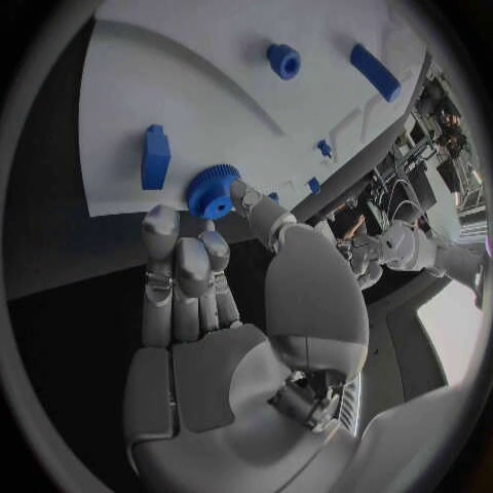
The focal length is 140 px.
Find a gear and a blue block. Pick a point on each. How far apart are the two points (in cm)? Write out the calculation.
Gear: pixel (213, 191), depth: about 11.9 cm
Blue block: pixel (155, 156), depth: about 5.4 cm
Gap in the image plane: about 1.6 cm
Depth gap = 11.9 - 5.4 = 6.5 cm
Straight-line distance = sqrt(gap in the image plane^2 + depth gap^2) = sqrt(1.6^2 + 6.5^2) = 6.7 cm
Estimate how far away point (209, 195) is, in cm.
12.0
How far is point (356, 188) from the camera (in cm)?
103.5
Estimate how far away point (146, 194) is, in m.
0.10
